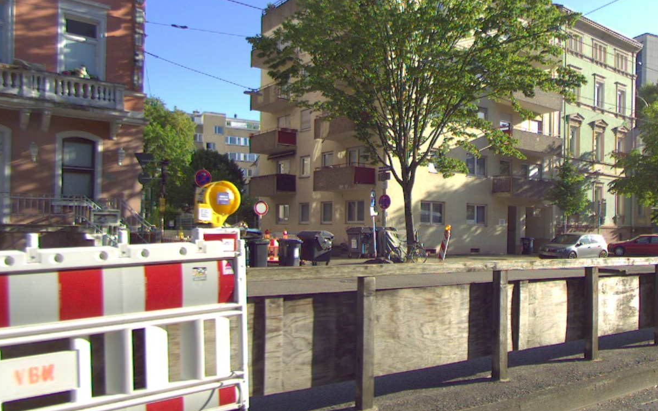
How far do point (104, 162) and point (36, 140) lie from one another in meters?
2.04

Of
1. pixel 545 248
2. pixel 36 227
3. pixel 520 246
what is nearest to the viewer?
pixel 36 227

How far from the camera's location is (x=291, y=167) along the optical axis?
34.7 metres

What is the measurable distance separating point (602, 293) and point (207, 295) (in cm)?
435

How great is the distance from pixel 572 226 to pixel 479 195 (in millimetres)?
10353

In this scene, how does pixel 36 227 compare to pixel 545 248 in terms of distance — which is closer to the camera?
pixel 36 227

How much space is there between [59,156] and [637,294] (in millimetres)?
18102

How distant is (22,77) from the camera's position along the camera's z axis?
17312 millimetres

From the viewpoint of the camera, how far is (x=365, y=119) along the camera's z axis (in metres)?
22.8

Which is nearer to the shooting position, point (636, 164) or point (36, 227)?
point (36, 227)

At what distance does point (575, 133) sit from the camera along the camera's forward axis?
3702 centimetres

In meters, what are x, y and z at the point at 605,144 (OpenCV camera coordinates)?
(21.30, -4.56, 39.39)

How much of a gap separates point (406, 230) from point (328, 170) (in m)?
7.49

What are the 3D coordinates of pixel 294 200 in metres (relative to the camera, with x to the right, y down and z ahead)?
(-2.06, -0.29, 34.22)

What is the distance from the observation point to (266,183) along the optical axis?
3415 centimetres

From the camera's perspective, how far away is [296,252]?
21.5m

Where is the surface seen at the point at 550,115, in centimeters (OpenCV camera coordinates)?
(1496, -584, 3502)

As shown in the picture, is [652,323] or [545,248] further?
[545,248]

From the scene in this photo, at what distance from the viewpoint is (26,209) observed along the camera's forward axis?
665 inches

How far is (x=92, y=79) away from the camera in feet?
60.2

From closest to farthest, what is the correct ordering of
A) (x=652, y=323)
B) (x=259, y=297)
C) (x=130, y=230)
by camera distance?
(x=259, y=297) < (x=652, y=323) < (x=130, y=230)

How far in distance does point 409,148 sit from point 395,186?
3.80 m

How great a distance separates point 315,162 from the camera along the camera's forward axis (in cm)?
3230
